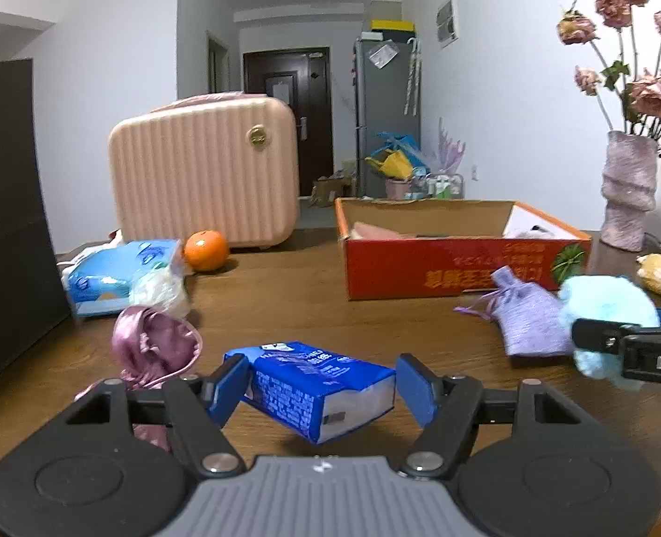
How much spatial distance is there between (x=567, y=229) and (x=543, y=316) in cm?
23.3

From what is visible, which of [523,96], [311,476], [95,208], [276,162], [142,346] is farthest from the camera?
[95,208]

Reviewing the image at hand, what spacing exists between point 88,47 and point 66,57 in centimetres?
27.2

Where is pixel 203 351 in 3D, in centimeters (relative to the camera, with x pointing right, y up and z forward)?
(-11.6, -7.5, 29.8)

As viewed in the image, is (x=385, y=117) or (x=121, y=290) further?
(x=385, y=117)

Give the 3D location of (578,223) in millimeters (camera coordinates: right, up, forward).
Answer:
(851, 158, 974)

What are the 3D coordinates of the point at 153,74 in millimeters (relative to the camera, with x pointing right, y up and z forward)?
(-1387, 1536, 2190)

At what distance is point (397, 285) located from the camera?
375 millimetres

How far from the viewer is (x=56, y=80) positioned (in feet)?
6.797

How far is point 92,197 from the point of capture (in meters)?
2.519

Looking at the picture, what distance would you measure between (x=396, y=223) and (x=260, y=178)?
0.776ft

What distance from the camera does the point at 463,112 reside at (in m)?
1.884

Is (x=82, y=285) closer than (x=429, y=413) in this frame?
No

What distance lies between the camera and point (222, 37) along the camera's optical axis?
10.660 ft

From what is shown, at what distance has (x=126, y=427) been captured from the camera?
0.223ft

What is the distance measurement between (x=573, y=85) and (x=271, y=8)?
13.646 ft

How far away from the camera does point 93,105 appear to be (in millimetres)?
2219

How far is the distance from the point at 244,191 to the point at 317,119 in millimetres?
4398

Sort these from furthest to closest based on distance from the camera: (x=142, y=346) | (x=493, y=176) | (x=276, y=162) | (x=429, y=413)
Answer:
1. (x=493, y=176)
2. (x=276, y=162)
3. (x=142, y=346)
4. (x=429, y=413)

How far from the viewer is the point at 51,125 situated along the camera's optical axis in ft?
7.307

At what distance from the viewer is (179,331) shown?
235 millimetres

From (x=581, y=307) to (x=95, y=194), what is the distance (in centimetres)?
328.5

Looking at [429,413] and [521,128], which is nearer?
[429,413]
